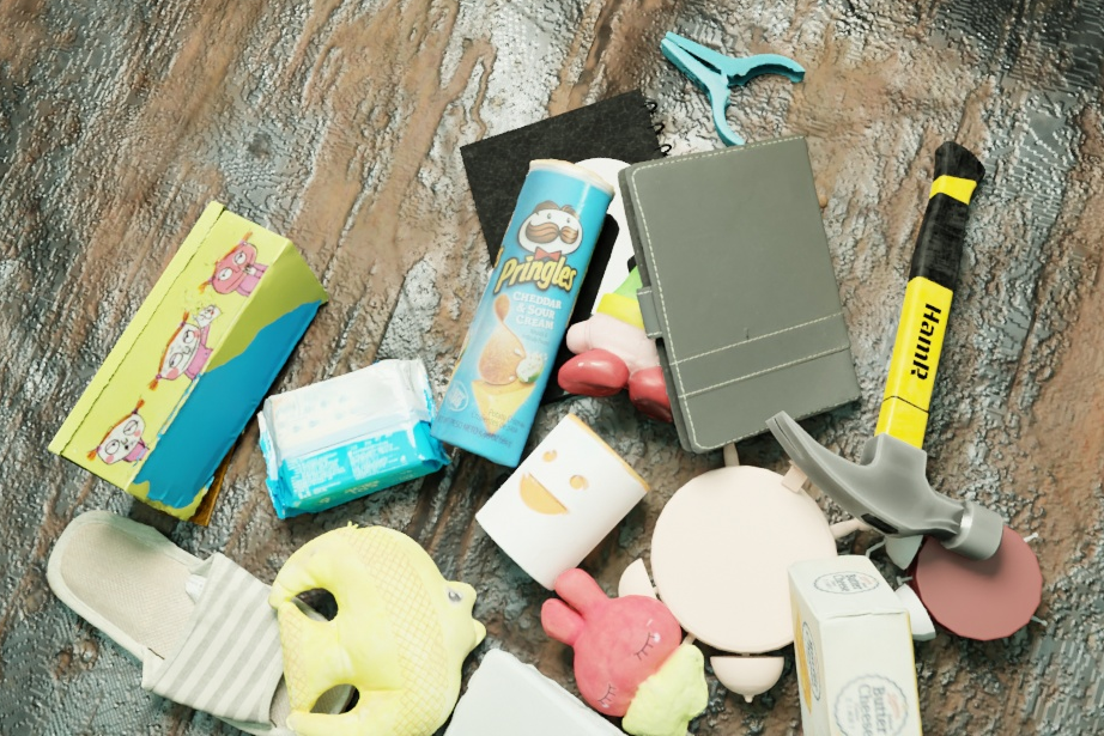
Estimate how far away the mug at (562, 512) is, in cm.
81.5
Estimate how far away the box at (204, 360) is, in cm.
84.5
